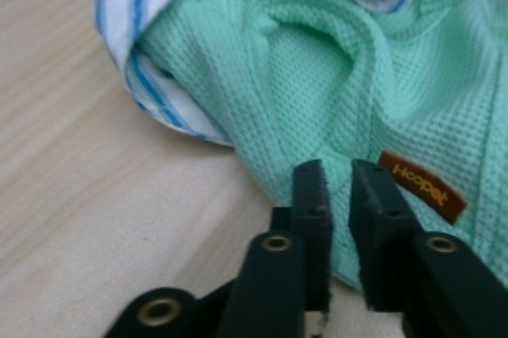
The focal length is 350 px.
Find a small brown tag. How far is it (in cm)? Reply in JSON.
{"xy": [412, 177], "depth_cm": 9.6}
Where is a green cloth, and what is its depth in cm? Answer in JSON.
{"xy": [444, 83], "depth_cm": 11.4}
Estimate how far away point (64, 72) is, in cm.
13.5
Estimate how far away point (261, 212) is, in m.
0.12
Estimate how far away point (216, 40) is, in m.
0.11
